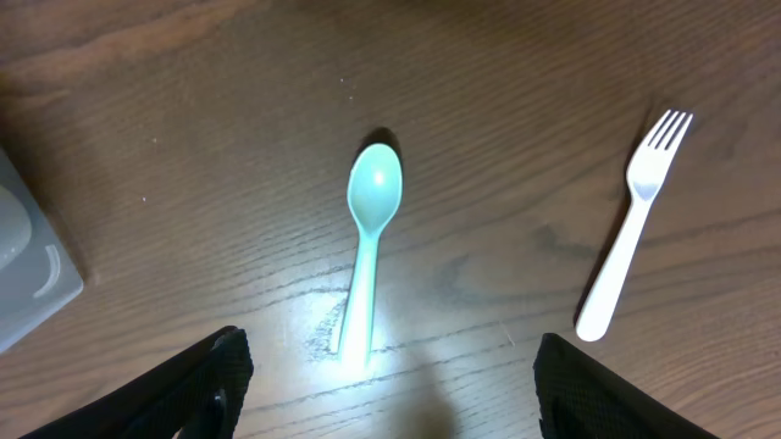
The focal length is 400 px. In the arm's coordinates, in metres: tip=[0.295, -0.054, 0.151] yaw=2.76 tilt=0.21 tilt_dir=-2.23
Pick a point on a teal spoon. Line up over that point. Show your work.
Teal spoon: pixel (367, 245)
Going straight down, the gripper lands at: (373, 220)
Error right in the image ≈ -0.004 m
Error up in the image ≈ -0.017 m
Image right, in the arm's axes = (cos(yaw), sin(yaw)) = (cos(2.76), sin(2.76)) = (-0.928, 0.372)
Image up, in the arm's axes = (-sin(yaw), cos(yaw)) = (-0.372, -0.928)
Move = error right × image right + error up × image up = -0.004 × (-0.928, 0.372) + (-0.017) × (-0.372, -0.928) = (0.010, 0.014) m
Target = tip + move = (0.295, -0.054) + (0.010, 0.014) = (0.305, -0.040) m
Length of the move = √(0.010² + 0.014²) = 0.017 m
Lined up already (within 0.02 m)? 0.017 < 0.02, so yes
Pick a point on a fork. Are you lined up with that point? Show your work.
Fork: pixel (629, 238)
Going straight down, the gripper lands at: (373, 220)
Error right in the image ≈ 0.165 m
Error up in the image ≈ -0.014 m
Image right, in the arm's axes = (cos(yaw), sin(yaw)) = (cos(2.76), sin(2.76)) = (-0.928, 0.372)
Image up, in the arm's axes = (-sin(yaw), cos(yaw)) = (-0.372, -0.928)
Move = error right × image right + error up × image up = 0.165 × (-0.928, 0.372) + (-0.014) × (-0.372, -0.928) = (-0.148, 0.074) m
Target = tip + move = (0.295, -0.054) + (-0.148, 0.074) = (0.147, 0.020) m
Length of the move = √((-0.148)² + 0.074²) = 0.165 m
Lined up (within 0.02 m)? 0.165 ≥ 0.02, so no
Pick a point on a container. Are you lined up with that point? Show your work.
Container: pixel (31, 261)
Going straight down, the gripper lands at: (373, 220)
Error right in the image ≈ -0.219 m
Error up in the image ≈ -0.027 m
Image right, in the arm's axes = (cos(yaw), sin(yaw)) = (cos(2.76), sin(2.76)) = (-0.928, 0.372)
Image up, in the arm's axes = (-sin(yaw), cos(yaw)) = (-0.372, -0.928)
Move = error right × image right + error up × image up = -0.219 × (-0.928, 0.372) + (-0.027) × (-0.372, -0.928) = (0.213, -0.056) m
Target = tip + move = (0.295, -0.054) + (0.213, -0.056) = (0.508, -0.110) m
Length of the move = √(0.213² + (-0.056)²) = 0.220 m
Lined up (within 0.02 m)? 0.220 ≥ 0.02, so no
